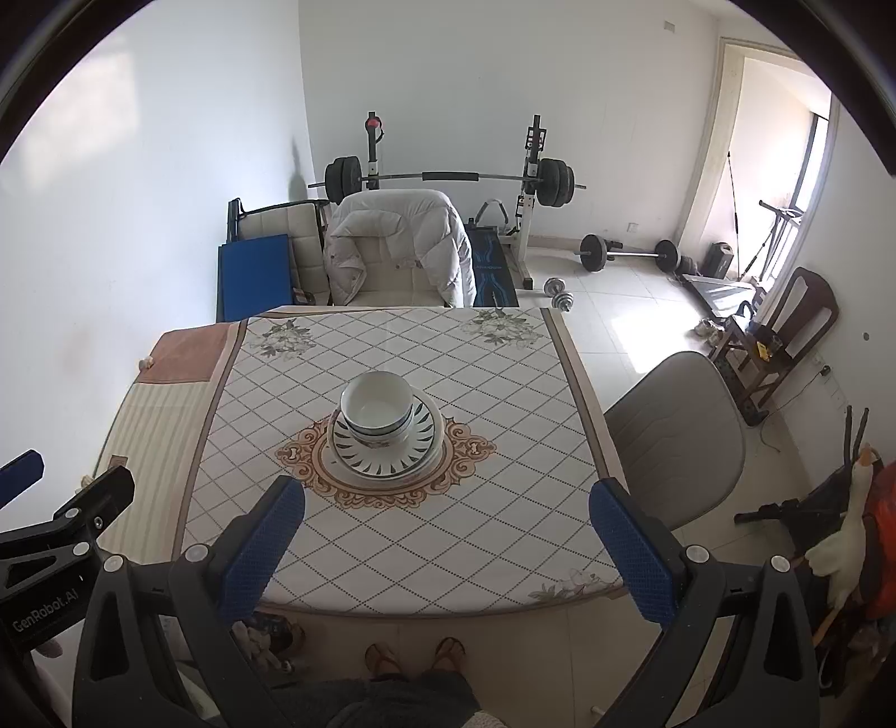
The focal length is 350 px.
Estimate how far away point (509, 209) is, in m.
2.246
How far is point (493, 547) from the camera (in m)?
0.496
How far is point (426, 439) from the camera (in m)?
0.590
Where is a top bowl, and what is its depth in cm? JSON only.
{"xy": [374, 402], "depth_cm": 54.6}
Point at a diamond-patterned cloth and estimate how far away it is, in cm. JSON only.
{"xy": [508, 539], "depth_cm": 50.5}
